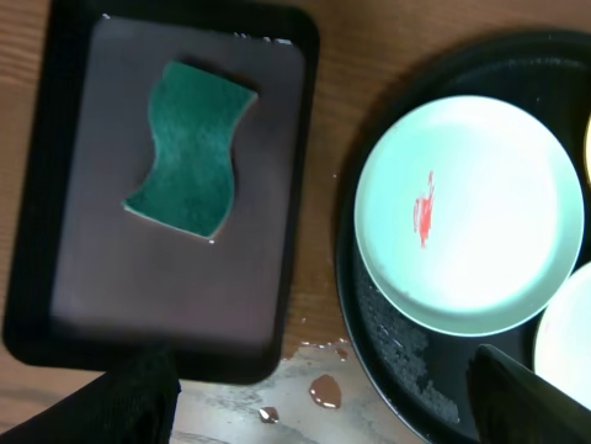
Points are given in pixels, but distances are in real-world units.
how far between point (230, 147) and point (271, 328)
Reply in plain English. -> ~5.7 inches
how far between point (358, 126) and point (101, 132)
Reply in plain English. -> ~8.0 inches
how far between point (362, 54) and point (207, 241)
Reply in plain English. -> ~7.8 inches
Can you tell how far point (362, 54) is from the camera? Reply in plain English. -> Close to 12.9 inches.
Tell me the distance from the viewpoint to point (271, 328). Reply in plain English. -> Point (271, 328) sits about 12.5 inches away.
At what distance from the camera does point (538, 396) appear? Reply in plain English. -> Around 2.5 inches.
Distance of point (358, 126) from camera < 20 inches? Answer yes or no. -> yes
